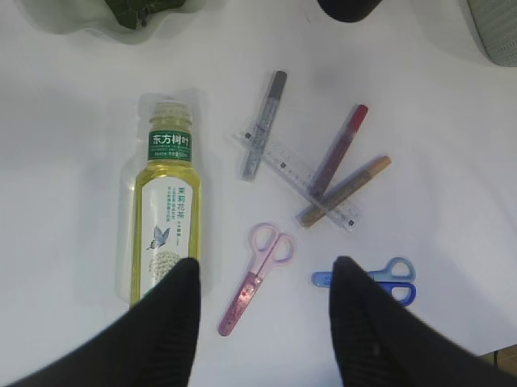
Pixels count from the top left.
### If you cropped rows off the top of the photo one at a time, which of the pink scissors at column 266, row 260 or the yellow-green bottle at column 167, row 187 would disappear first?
the yellow-green bottle

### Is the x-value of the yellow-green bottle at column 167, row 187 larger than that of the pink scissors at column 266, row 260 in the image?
no

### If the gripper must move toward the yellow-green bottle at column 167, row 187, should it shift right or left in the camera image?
left

